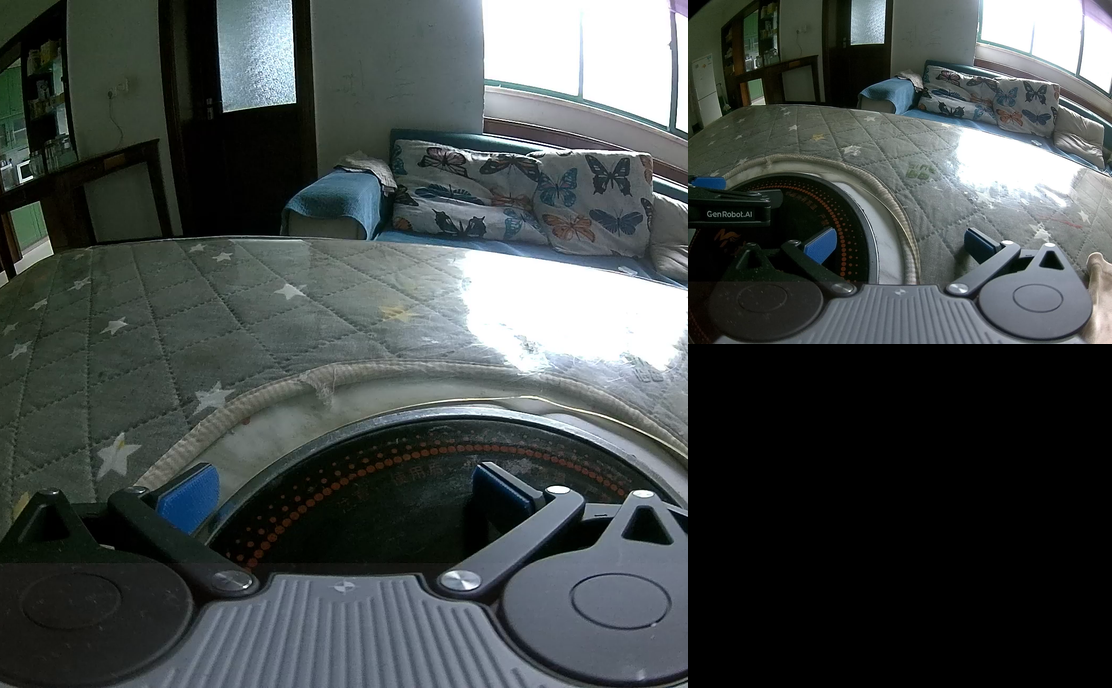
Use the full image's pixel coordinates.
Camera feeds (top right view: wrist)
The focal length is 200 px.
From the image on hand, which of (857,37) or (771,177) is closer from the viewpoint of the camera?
(771,177)

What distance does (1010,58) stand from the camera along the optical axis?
1.476 m

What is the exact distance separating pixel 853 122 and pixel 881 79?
1.785m

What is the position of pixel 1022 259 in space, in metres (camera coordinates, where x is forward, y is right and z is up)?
(0.072, 0.056, -0.035)

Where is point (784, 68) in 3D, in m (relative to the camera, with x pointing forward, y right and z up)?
(1.439, -1.128, 1.123)

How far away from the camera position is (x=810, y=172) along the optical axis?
0.711 feet

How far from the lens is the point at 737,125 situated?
34.3cm

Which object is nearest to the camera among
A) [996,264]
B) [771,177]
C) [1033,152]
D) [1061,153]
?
[996,264]

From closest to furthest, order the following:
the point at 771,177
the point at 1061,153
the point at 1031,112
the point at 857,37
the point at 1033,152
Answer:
the point at 771,177, the point at 1033,152, the point at 1061,153, the point at 1031,112, the point at 857,37

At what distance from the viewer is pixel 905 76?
1327 mm

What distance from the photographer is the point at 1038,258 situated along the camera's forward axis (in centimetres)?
6.4

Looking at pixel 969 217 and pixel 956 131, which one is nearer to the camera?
pixel 969 217

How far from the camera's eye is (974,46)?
128.5cm

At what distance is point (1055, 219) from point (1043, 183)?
67mm

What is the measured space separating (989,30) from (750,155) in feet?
7.670

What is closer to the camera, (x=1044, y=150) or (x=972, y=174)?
(x=972, y=174)

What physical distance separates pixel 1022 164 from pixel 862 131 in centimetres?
24.9

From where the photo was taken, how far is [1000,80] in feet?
3.879

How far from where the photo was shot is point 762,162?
22.6 cm

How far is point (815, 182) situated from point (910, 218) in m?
0.111

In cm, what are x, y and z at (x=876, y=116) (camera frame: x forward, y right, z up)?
(34.9, -4.4, 12.5)

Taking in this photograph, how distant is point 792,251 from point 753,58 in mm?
4425

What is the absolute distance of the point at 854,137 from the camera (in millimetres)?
279
